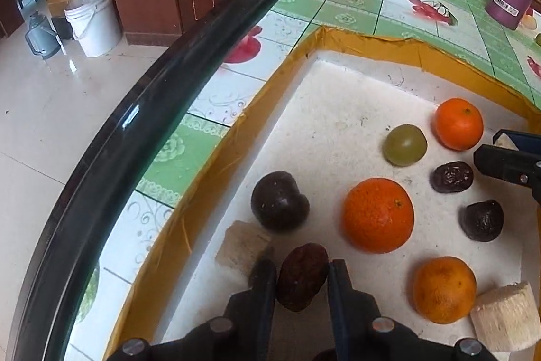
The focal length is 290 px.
- Which way along the image's horizontal axis does the dark red date need to go to meet the small orange at (459,123)? Reply with left or right.
- Right.
- To be placed on the small orange at (459,123), does the dark red date have to go down or up in the frame?
- Up.
- Is a gripper opening of 4.3 centimeters wide enough to fit around the dark red date?
- Yep.
